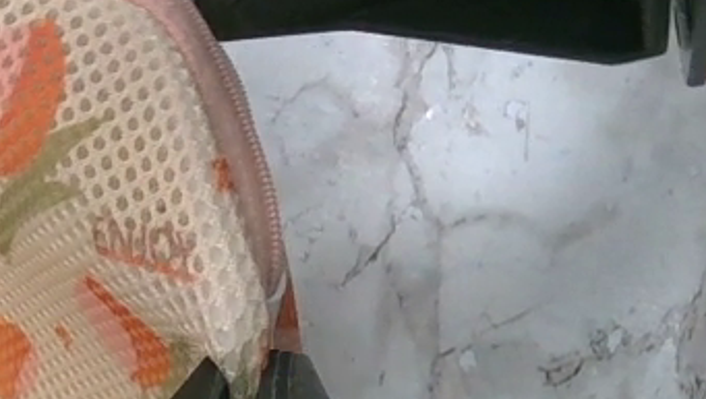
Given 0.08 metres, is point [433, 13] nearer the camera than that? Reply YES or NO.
NO
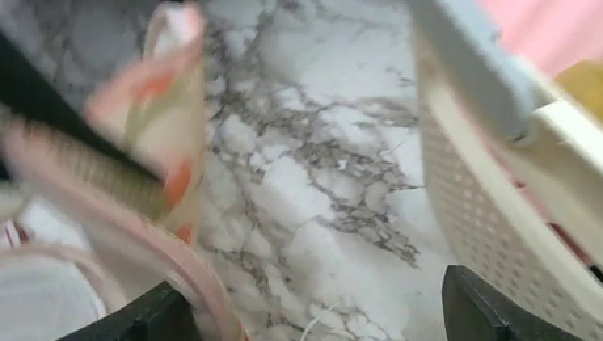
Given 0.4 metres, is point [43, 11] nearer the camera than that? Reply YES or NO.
NO
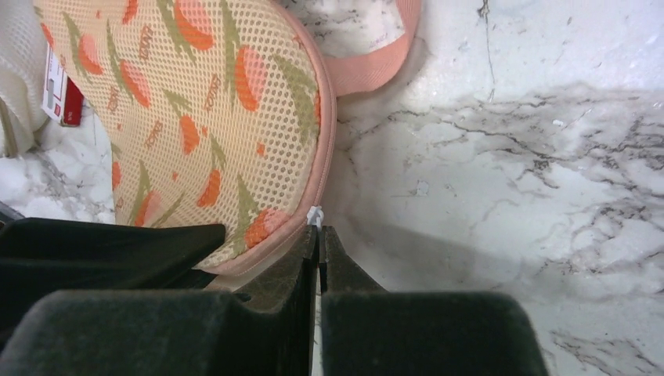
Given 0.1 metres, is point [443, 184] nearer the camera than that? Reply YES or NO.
NO
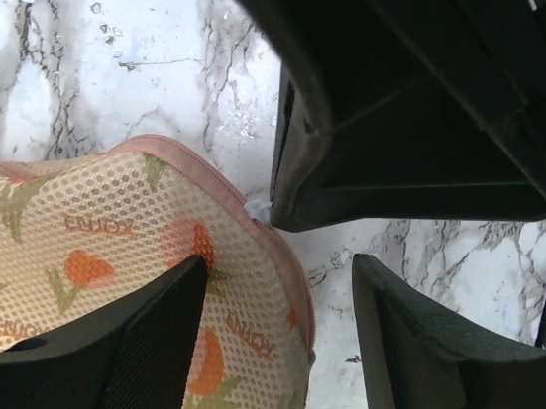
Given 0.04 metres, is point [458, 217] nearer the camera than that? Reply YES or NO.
NO
